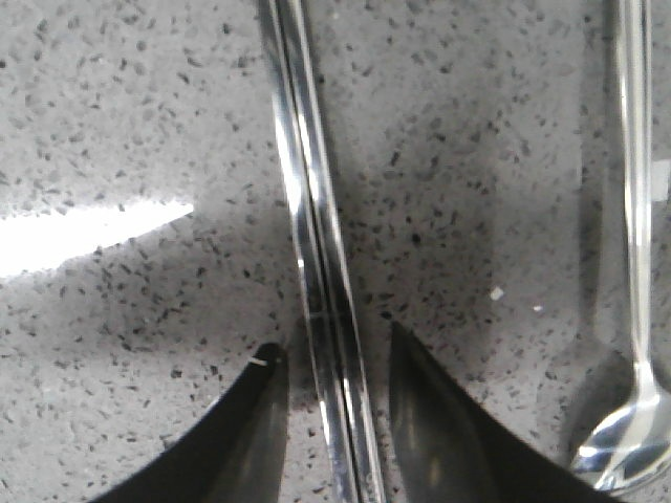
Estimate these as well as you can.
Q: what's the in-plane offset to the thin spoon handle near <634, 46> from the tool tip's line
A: Right 67 millimeters / up 70 millimeters
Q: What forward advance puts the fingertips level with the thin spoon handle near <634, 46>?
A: Approx. 31 millimeters
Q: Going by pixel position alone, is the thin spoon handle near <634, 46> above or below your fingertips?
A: Above
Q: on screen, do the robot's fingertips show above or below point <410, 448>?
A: Above
